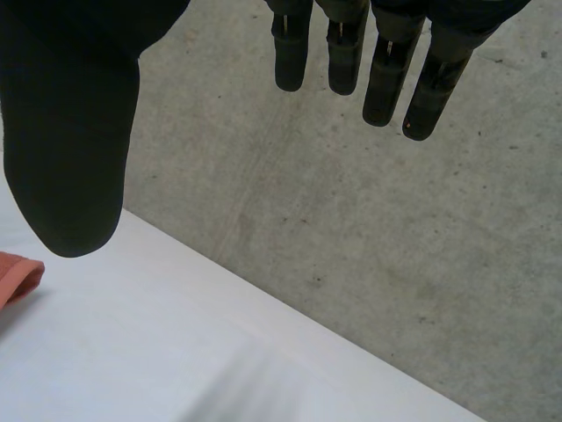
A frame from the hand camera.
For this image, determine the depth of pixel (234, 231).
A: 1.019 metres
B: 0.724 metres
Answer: B
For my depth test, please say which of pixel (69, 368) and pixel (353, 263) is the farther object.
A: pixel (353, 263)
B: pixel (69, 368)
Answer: A
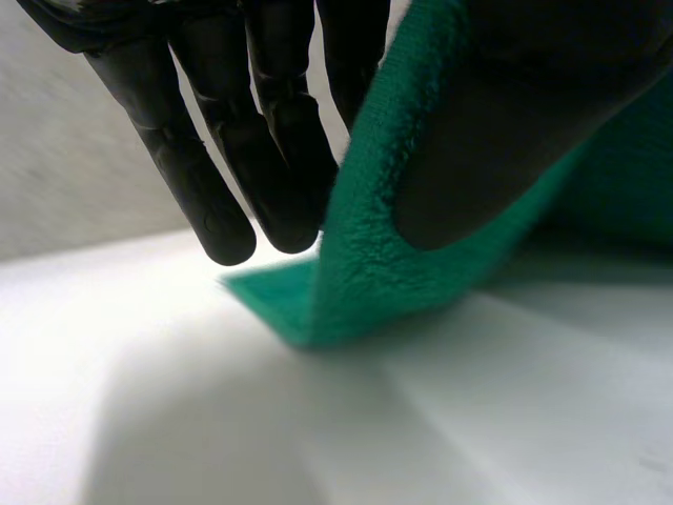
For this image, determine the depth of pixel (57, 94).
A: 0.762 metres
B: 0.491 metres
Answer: B
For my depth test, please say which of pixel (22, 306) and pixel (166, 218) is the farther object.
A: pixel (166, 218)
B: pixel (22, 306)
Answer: A
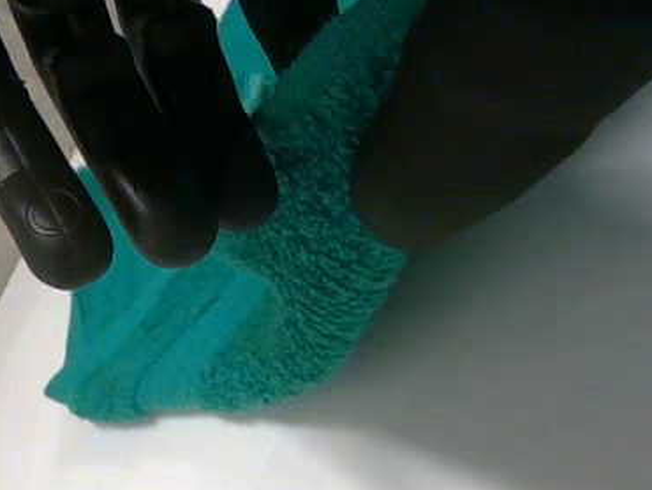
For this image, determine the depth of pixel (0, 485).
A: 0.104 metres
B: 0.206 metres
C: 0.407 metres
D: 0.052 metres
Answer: C
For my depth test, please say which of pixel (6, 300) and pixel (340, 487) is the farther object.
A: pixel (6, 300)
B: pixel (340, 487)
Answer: A
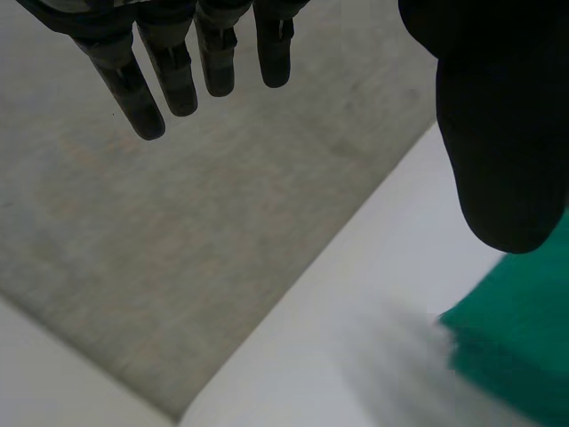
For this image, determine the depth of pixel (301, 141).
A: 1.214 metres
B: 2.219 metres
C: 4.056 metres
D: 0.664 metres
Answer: D
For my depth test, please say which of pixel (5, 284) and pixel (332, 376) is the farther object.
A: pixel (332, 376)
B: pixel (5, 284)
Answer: B
